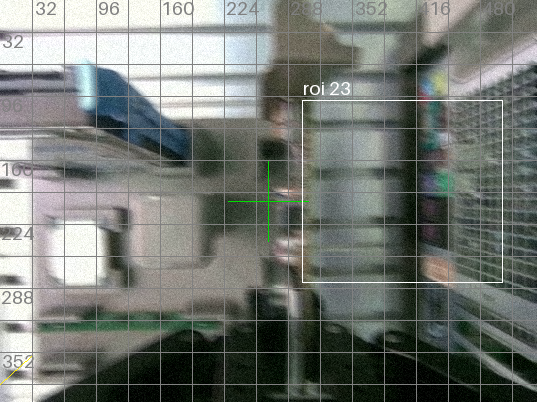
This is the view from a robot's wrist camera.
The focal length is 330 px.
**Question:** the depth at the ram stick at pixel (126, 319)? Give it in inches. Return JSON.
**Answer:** {"value_in": 9.8}

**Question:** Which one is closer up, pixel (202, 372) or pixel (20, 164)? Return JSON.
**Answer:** {"value": "pixel (202, 372)"}

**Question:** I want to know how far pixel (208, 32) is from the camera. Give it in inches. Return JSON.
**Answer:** {"value_in": 10.5}

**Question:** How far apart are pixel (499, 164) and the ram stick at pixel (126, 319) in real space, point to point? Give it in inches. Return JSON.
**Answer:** {"value_in": 10.4}

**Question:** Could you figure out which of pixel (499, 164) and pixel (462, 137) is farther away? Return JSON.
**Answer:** {"value": "pixel (462, 137)"}

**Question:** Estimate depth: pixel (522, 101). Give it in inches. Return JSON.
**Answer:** {"value_in": 6.1}

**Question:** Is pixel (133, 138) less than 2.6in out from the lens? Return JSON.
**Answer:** {"value": false}

